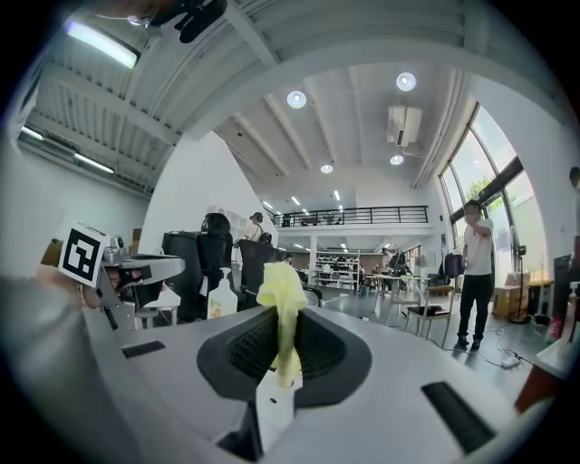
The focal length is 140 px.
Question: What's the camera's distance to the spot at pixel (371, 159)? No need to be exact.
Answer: 16 feet

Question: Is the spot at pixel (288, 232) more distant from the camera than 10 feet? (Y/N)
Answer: Y

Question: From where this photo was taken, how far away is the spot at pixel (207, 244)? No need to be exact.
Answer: 3 feet

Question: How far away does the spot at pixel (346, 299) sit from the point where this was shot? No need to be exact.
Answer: 11 feet

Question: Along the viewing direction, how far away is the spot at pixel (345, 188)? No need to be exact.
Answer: 19 feet

